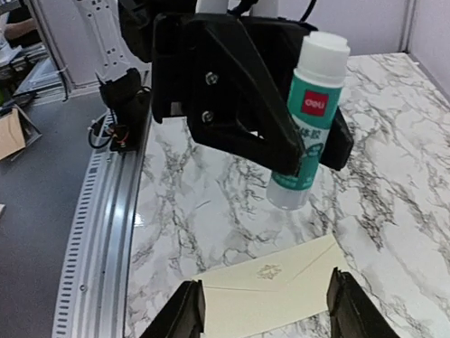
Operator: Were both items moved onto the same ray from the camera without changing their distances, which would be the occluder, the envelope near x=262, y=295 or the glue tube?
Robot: The glue tube.
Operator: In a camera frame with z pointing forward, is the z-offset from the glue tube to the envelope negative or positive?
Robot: Positive.
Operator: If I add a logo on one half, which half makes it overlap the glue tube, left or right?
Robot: Right.
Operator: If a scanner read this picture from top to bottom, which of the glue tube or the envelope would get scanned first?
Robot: The glue tube.
